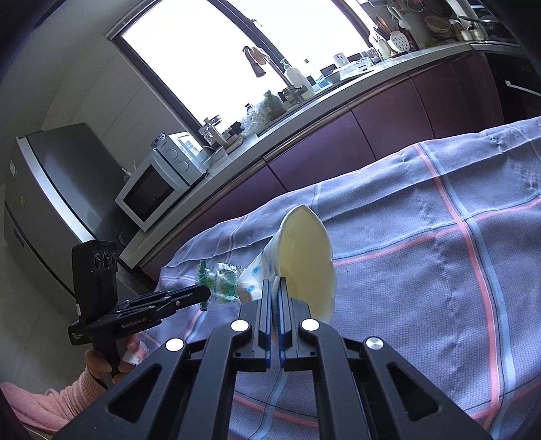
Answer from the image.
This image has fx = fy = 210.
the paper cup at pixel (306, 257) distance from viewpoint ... 138 mm
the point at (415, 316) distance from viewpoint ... 112 mm
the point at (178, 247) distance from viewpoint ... 752 mm
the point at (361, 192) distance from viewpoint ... 230 mm
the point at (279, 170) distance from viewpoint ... 643 mm
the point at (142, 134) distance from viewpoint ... 984 mm
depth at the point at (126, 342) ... 163 mm
